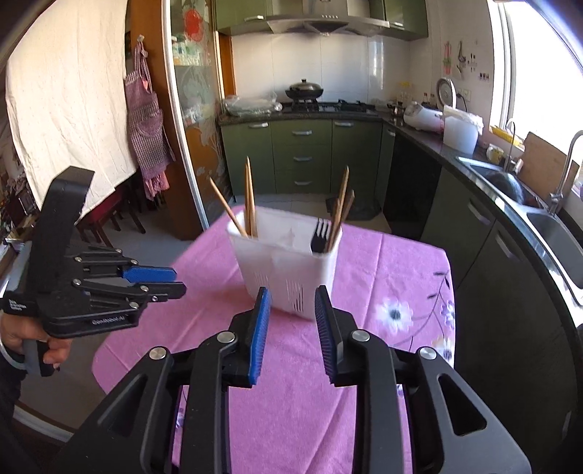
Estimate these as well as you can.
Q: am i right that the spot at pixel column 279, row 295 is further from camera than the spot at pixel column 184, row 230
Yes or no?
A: no
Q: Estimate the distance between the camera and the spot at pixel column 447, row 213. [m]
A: 0.8m
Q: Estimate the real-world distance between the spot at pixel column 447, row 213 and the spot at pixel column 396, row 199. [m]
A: 0.6m
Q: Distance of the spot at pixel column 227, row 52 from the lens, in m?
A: 1.5m
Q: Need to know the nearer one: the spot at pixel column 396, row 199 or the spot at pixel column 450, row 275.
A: the spot at pixel column 450, row 275
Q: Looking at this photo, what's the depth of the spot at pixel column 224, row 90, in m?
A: 1.6m
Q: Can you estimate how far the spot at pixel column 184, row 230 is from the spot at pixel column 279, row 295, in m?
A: 1.5m
